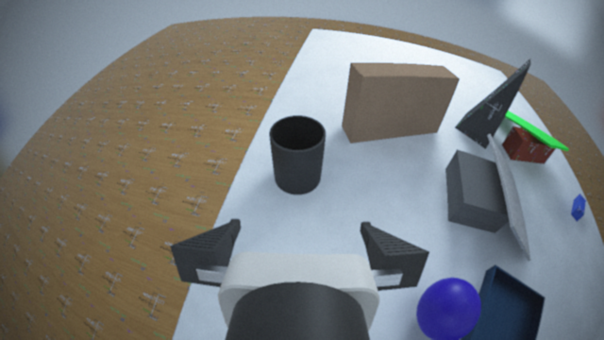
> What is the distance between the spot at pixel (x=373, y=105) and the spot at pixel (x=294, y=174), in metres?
0.153 m
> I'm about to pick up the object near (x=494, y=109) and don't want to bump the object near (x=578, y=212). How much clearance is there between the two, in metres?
0.250 m
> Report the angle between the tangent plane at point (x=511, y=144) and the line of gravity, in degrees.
0°
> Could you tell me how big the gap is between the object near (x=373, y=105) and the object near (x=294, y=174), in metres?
0.073 m
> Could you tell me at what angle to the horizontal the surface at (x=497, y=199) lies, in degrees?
0°
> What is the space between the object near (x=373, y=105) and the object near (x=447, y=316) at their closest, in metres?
0.238 m
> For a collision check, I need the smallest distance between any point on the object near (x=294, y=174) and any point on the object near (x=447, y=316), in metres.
0.181 m
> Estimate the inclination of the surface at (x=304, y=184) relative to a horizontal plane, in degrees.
89°
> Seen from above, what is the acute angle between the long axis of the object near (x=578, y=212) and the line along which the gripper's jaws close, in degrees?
32°
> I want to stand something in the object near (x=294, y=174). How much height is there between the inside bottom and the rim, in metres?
0.075 m
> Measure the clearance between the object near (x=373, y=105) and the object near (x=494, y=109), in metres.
0.056 m
